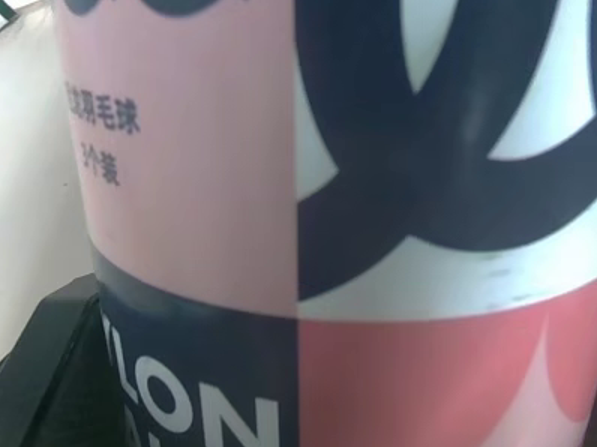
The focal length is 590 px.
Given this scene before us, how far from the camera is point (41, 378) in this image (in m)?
0.061

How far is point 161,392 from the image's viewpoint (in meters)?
0.059

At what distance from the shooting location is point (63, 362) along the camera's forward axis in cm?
6.3

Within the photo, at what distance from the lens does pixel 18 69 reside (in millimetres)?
259

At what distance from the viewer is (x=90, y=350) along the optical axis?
2.62 inches

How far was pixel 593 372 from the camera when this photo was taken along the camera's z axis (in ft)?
0.203

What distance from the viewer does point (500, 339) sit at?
0.173ft

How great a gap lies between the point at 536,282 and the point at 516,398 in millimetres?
11

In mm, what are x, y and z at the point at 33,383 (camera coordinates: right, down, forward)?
(-28, 17, 61)

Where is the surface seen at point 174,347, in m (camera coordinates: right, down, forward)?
(-0.012, 0.012, 0.056)

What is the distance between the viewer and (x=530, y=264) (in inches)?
2.04

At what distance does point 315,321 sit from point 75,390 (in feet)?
0.098

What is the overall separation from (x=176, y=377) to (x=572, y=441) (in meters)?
0.043

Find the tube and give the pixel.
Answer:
(359, 200)

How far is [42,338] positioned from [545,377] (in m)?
0.053
